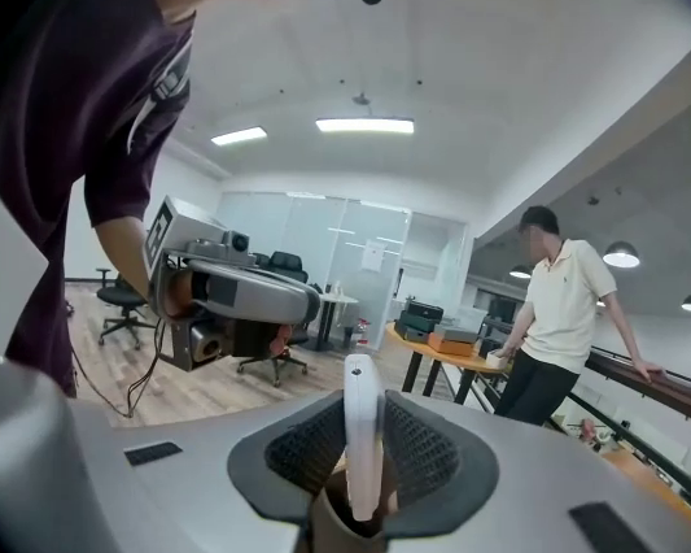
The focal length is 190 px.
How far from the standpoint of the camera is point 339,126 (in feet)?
7.645

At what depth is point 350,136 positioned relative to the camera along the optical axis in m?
3.341

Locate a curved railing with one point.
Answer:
(648, 377)

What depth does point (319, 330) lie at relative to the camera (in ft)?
9.817

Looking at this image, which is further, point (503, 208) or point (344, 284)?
point (344, 284)

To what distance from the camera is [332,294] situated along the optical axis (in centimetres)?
326.1

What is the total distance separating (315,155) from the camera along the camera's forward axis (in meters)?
3.930

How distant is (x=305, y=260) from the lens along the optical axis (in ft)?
12.502

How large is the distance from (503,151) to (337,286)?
3329mm

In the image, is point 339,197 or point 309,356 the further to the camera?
point 339,197

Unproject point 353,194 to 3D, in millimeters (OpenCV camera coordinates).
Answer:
(130, -1565, 3609)

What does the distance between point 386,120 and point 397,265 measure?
2.162m

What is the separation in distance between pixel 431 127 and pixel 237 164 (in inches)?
181.79

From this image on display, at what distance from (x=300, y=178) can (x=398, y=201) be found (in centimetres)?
217.3

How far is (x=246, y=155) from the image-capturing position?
173.29 inches

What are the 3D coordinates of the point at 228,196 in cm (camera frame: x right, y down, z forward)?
(-305.3, -210.3, 466.7)

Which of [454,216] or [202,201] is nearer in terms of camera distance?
[454,216]

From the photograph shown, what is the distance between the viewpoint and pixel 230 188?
15.290ft
